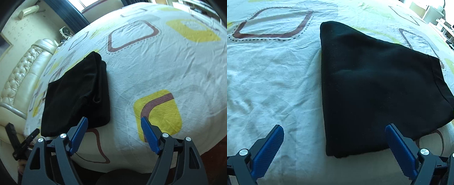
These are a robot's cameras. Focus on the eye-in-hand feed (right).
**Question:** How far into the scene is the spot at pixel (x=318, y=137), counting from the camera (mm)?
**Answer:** About 158 mm

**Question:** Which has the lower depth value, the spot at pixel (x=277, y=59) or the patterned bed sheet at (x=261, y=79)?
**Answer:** The patterned bed sheet at (x=261, y=79)

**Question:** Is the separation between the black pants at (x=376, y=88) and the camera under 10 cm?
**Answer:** Nope

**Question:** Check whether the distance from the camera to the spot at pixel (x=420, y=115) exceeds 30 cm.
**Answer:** Nope

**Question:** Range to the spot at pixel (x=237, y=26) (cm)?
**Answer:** About 25.3 cm

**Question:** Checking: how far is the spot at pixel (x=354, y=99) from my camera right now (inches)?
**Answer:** About 6.4 in

